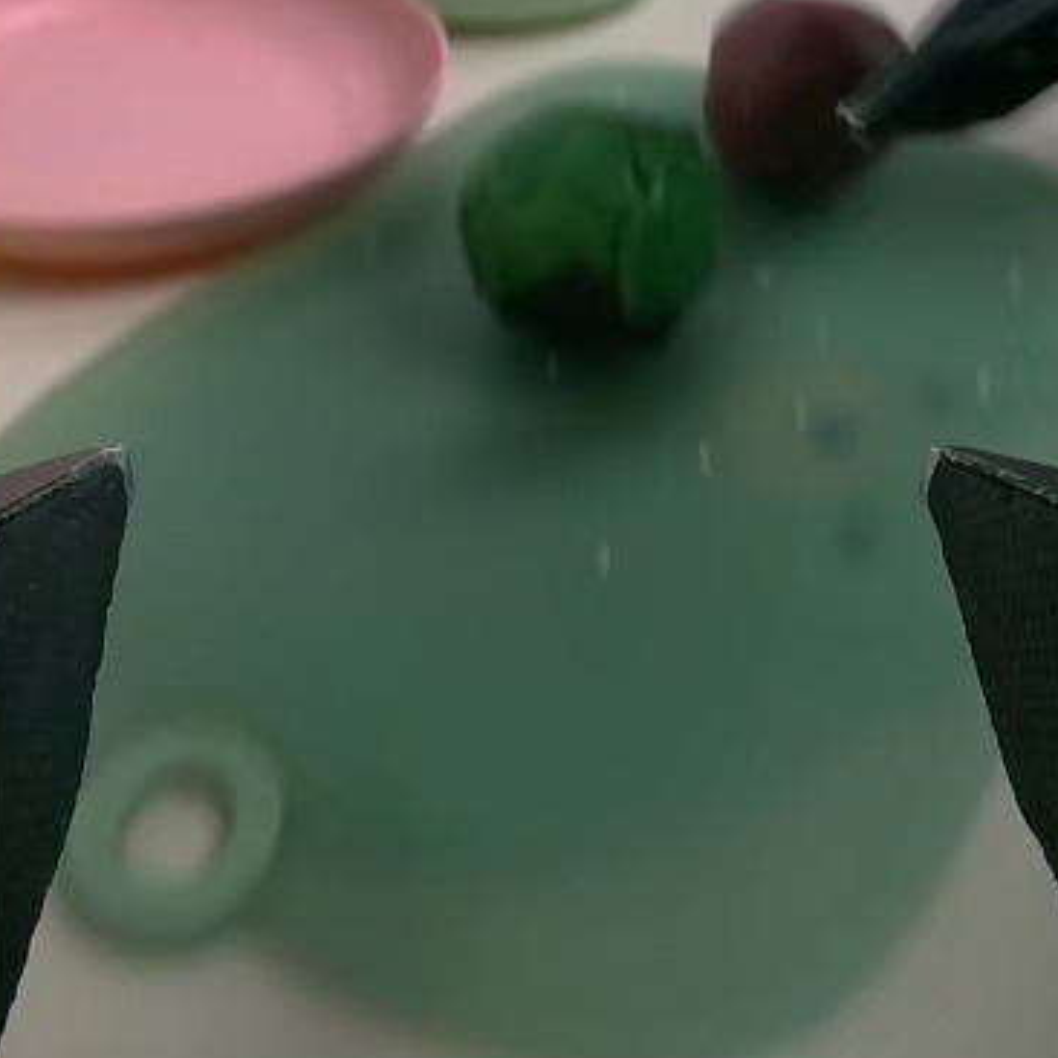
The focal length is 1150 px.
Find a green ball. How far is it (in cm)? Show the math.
Position in the image: (591, 218)
Opposite edges: (461, 229), (718, 229)
Size in the image = 718 - 461 = 257 px
Real size ~ 5.8 cm
Depth = focal length * real size / size in the image = 1150 * 5.8 / 257 = 26.0 cm
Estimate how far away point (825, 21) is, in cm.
30.2
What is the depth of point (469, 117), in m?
0.376
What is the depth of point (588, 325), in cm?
25.7
